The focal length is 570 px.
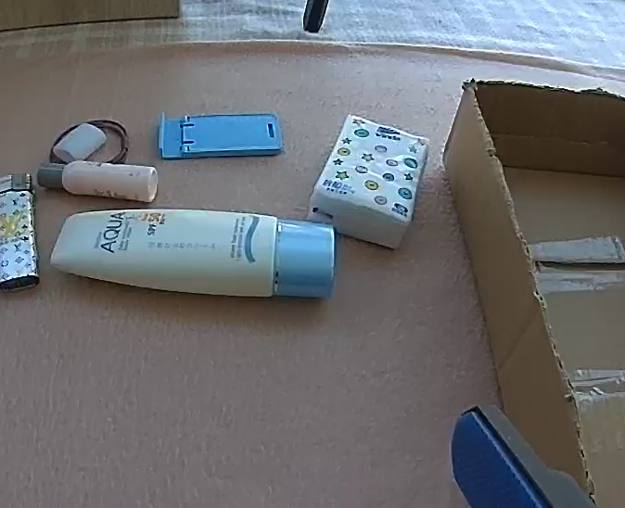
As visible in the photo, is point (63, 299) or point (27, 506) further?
point (63, 299)

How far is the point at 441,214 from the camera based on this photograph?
33.7cm

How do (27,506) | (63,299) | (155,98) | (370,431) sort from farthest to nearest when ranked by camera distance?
(155,98) > (63,299) > (370,431) > (27,506)

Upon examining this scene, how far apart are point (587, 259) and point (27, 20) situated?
1.554ft

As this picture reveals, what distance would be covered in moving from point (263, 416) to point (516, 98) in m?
0.24

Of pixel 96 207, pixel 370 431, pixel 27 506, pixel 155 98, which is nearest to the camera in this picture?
pixel 27 506

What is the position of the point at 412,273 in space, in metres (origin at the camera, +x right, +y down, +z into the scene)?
(0.055, 0.011, 0.309)

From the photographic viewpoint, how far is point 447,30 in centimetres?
48.2

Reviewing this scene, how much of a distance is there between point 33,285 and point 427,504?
0.22m

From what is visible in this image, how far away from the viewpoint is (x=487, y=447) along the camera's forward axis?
93 millimetres

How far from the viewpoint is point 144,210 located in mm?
288

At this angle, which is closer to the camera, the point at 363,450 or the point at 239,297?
the point at 363,450

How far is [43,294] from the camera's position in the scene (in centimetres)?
27.3

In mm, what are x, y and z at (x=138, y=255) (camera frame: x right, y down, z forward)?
(-84, 1, 268)

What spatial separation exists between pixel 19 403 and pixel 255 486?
0.382 feet

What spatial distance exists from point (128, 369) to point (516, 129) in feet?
0.89

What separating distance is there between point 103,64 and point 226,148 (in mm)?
141

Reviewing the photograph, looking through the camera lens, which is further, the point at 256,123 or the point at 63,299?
the point at 256,123

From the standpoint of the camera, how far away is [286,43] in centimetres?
42.7

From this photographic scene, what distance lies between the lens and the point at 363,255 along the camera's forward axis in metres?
0.31

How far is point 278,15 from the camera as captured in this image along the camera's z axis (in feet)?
1.53

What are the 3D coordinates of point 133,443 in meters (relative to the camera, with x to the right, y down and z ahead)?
(-0.077, 0.085, 0.234)

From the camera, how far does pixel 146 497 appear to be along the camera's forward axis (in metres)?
0.22
